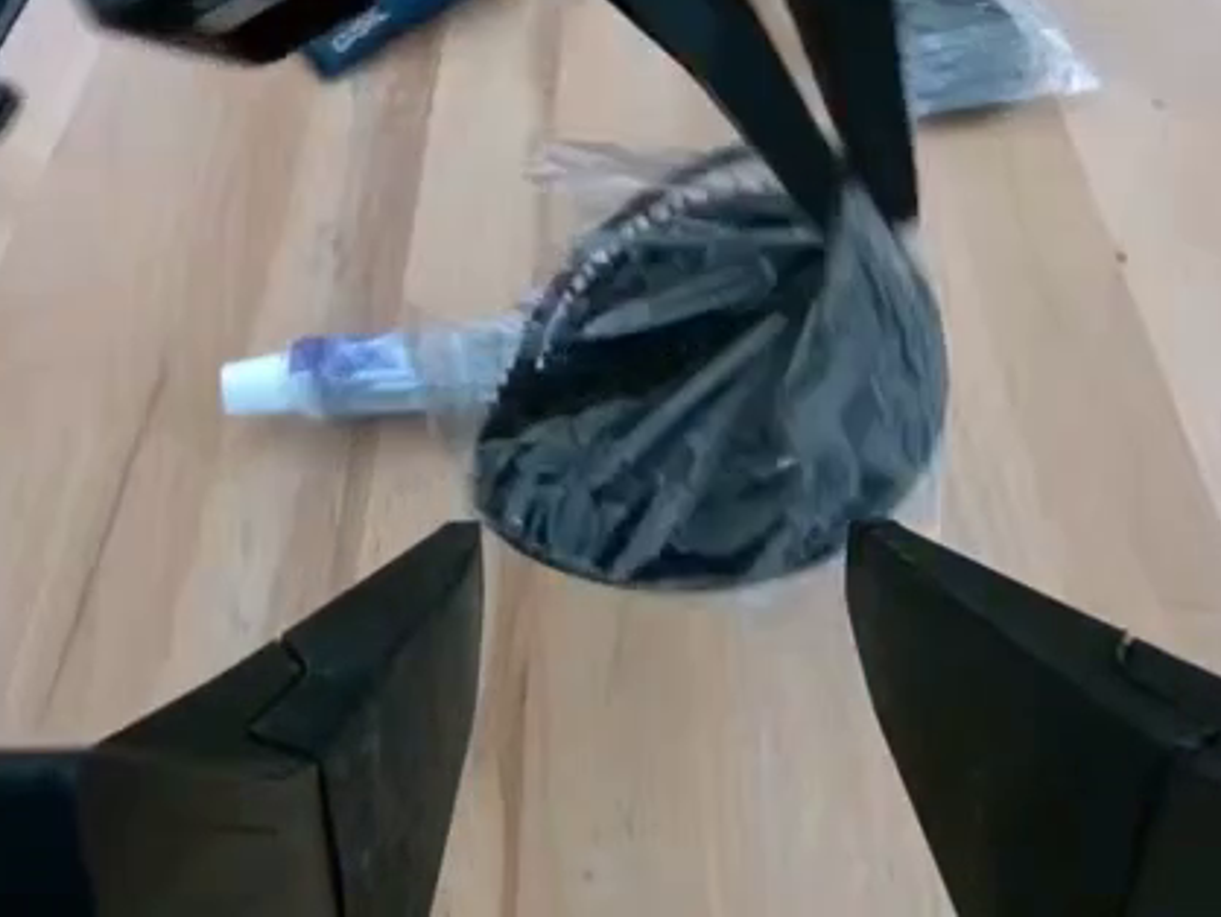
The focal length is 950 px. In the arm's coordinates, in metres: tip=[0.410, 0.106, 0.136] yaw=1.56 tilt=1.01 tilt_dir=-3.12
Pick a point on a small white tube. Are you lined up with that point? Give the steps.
Small white tube: pixel (363, 369)
Going straight down, the gripper lands at: (646, 832)
Gap right in the picture ≈ -0.075 m
Gap up in the picture ≈ 0.115 m
Picture right, in the arm's axes = (cos(yaw), sin(yaw)) = (cos(1.56), sin(1.56)) = (0.011, 1.000)
Picture up, in the arm's axes = (-sin(yaw), cos(yaw)) = (-1.000, 0.011)
Move = gap right × picture right + gap up × picture up = -0.075 × (0.011, 1.000) + 0.115 × (-1.000, 0.011) = (-0.116, -0.074) m
Goal = tip + move = (0.410, 0.106) + (-0.116, -0.074) = (0.294, 0.032) m
Distance to move = √((-0.116)² + (-0.074)²) = 0.138 m
Lined up (within 0.02 m)? 0.138 ≥ 0.02, so no
